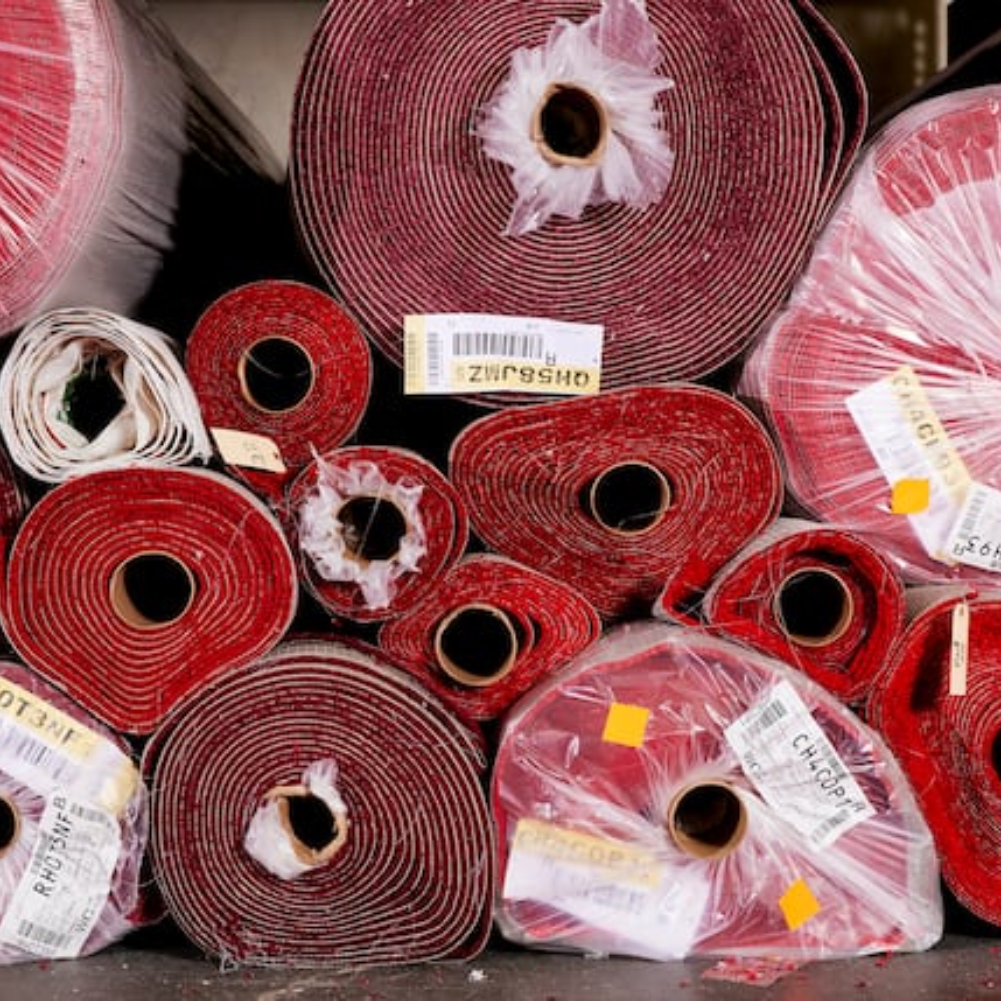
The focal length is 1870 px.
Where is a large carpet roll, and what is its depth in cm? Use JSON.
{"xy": [703, 810], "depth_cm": 209.5}
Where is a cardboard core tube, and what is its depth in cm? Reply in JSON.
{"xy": [152, 591], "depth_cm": 218.3}
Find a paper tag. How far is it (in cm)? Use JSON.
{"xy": [31, 738], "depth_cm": 195.2}
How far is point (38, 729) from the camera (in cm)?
195.5
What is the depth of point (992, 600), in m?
2.02
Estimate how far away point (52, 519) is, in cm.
192.8
